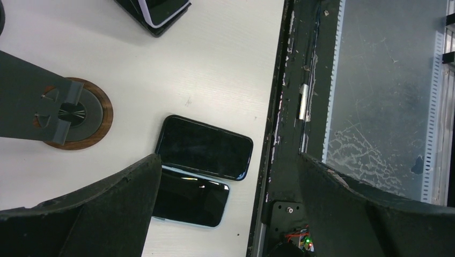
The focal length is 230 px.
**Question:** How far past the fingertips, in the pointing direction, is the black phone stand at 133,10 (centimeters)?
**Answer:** 25.0 centimeters.

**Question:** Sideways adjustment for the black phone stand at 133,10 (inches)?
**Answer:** Left 5.2 inches.

